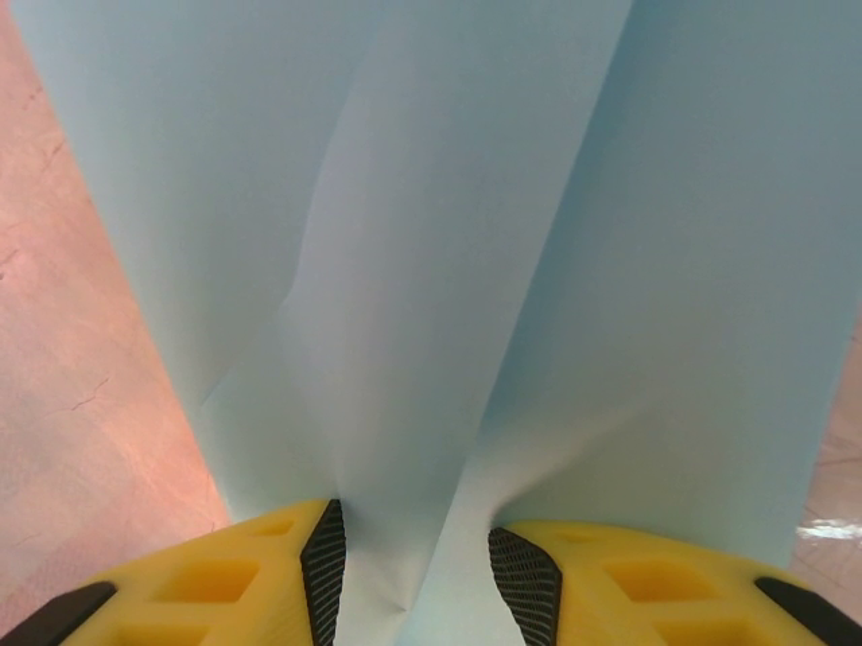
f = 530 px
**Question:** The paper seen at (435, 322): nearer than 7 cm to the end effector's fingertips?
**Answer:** Yep.

